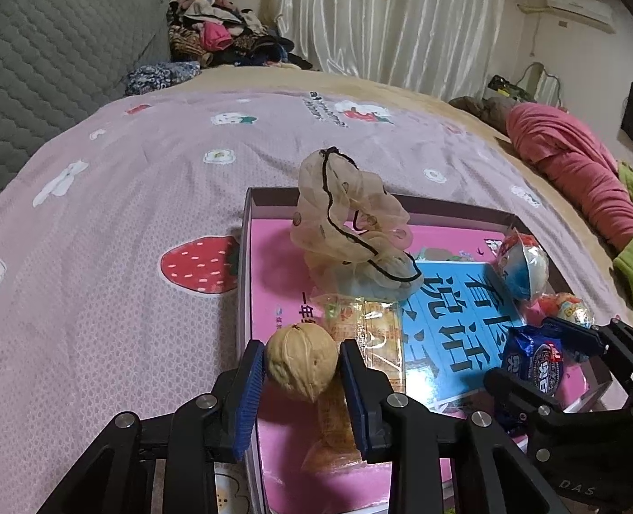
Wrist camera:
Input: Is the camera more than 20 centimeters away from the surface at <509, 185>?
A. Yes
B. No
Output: A.
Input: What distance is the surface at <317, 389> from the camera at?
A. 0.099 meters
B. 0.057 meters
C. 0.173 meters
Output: A.
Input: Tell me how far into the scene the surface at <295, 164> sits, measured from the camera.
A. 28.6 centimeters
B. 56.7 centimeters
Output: A.
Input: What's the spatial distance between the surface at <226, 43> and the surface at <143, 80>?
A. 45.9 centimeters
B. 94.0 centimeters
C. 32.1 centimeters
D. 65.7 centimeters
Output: D.
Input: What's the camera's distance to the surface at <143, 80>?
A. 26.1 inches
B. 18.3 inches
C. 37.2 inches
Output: A.
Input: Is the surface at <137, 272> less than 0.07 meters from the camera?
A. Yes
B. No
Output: B.
